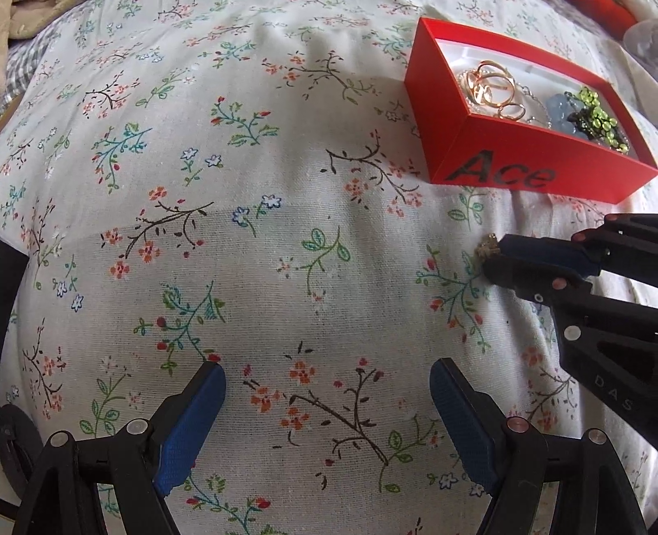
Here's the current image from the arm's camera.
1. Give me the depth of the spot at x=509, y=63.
0.143 meters.
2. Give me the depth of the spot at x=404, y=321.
0.132 meters.
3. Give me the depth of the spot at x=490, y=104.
0.132 meters.
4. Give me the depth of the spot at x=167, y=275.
0.127 meters.
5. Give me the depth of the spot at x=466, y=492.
0.103 meters.
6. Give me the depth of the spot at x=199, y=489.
0.098 meters.
